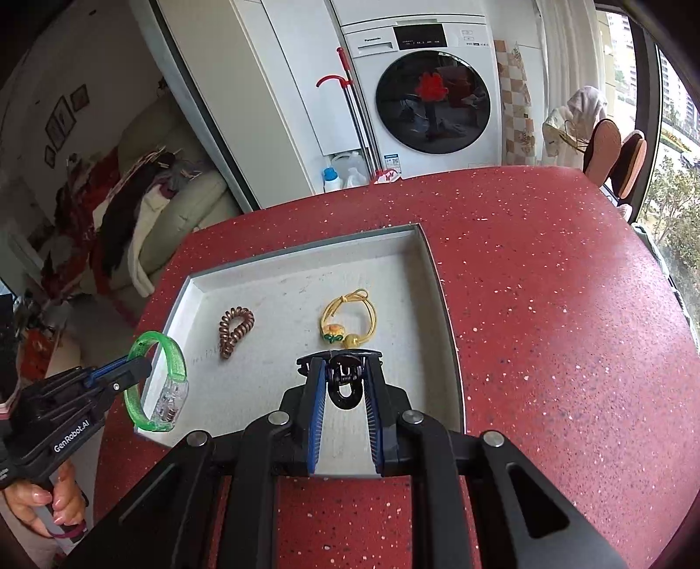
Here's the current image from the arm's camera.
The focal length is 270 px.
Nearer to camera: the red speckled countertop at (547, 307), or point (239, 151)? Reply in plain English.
Measured from the camera, the closer of the red speckled countertop at (547, 307) and point (239, 151) is the red speckled countertop at (547, 307).
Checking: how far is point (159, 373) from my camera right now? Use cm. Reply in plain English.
Relative to the camera, point (159, 373) sits at a depth of 23.7 cm.
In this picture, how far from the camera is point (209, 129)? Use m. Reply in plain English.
Looking through the camera, point (209, 129) is about 0.795 m away.
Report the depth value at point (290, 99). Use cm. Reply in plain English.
Along the camera's viewing axis, point (290, 99) is 85.1 cm out.
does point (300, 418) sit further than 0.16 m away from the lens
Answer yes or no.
no
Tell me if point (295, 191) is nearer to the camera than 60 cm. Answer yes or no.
no
